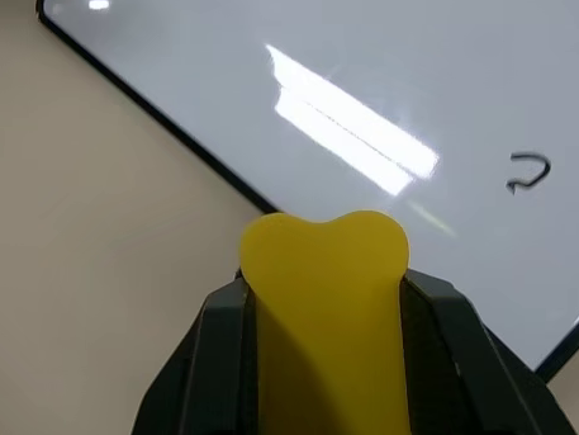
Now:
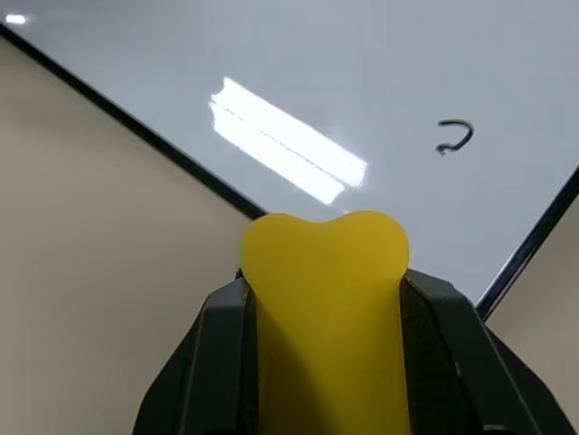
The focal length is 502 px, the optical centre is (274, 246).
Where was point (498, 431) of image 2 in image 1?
on the gripper
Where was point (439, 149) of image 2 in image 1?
moved
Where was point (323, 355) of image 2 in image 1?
moved
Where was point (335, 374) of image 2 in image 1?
moved
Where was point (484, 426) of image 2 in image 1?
on the gripper
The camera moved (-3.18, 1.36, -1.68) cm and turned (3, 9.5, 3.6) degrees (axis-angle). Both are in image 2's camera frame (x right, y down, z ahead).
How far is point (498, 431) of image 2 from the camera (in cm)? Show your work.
Match in image 1: it moves with the camera, so can't triangulate
Depth by eye ≈ 6.0 cm
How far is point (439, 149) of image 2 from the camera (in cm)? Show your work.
Match in image 1: it moved, so can't triangulate
Depth by eye ≈ 15.8 cm
